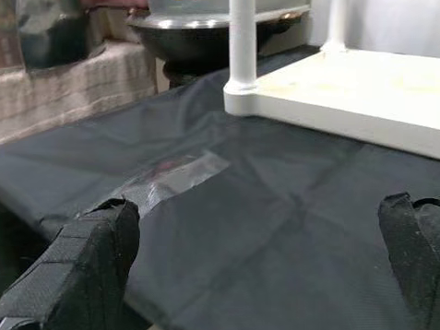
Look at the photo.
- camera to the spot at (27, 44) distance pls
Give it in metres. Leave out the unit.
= 0.77
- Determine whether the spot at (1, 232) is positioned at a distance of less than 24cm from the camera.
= Nope
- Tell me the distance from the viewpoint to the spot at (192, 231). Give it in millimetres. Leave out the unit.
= 304
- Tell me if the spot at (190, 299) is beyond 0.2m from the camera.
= Yep
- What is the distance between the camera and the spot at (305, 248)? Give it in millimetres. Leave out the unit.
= 285
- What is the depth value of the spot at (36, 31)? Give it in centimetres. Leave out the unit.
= 78
